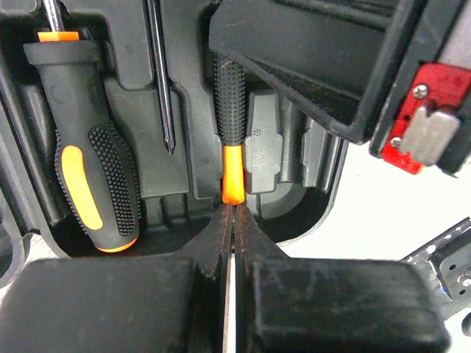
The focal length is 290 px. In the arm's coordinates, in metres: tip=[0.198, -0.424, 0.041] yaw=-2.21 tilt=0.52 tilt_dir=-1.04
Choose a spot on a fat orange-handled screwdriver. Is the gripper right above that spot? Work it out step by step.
Fat orange-handled screwdriver: pixel (229, 79)
Where the gripper would land: (232, 210)
Offset right in the picture ≈ -0.003 m
Offset up in the picture ≈ 0.065 m
Picture right, in the arm's axes = (cos(yaw), sin(yaw)) = (cos(-2.21), sin(-2.21)) = (-0.597, -0.803)
Picture up, in the arm's axes = (-sin(yaw), cos(yaw)) = (0.803, -0.597)
Move = offset right · picture right + offset up · picture up = -0.003 · (-0.597, -0.803) + 0.065 · (0.803, -0.597) = (0.054, -0.036) m
Target = tip + move = (0.198, -0.424) + (0.054, -0.036) = (0.252, -0.460) m
Length of the move = √(0.054² + (-0.036)²) = 0.065 m
Lined up (within 0.02 m)? 0.065 ≥ 0.02, so no
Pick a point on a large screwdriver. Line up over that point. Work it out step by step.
Large screwdriver: pixel (96, 168)
Where the gripper would land: (232, 210)
Offset right in the picture ≈ -0.059 m
Offset up in the picture ≈ 0.031 m
Picture right, in the arm's axes = (cos(yaw), sin(yaw)) = (cos(-2.21), sin(-2.21)) = (-0.597, -0.803)
Picture up, in the arm's axes = (-sin(yaw), cos(yaw)) = (0.803, -0.597)
Move = offset right · picture right + offset up · picture up = -0.059 · (-0.597, -0.803) + 0.031 · (0.803, -0.597) = (0.060, 0.029) m
Target = tip + move = (0.198, -0.424) + (0.060, 0.029) = (0.258, -0.395) m
Length of the move = √(0.060² + 0.029²) = 0.067 m
Already lined up (within 0.02 m)? 0.067 ≥ 0.02, so no
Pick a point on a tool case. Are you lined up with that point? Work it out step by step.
Tool case: pixel (293, 158)
Where the gripper would land: (232, 210)
Offset right in the picture ≈ 0.032 m
Offset up in the picture ≈ 0.025 m
Picture right, in the arm's axes = (cos(yaw), sin(yaw)) = (cos(-2.21), sin(-2.21)) = (-0.597, -0.803)
Picture up, in the arm's axes = (-sin(yaw), cos(yaw)) = (0.803, -0.597)
Move = offset right · picture right + offset up · picture up = 0.032 · (-0.597, -0.803) + 0.025 · (0.803, -0.597) = (0.001, -0.041) m
Target = tip + move = (0.198, -0.424) + (0.001, -0.041) = (0.199, -0.465) m
Length of the move = √(0.001² + (-0.041)²) = 0.041 m
Lined up (within 0.02 m)? 0.041 ≥ 0.02, so no
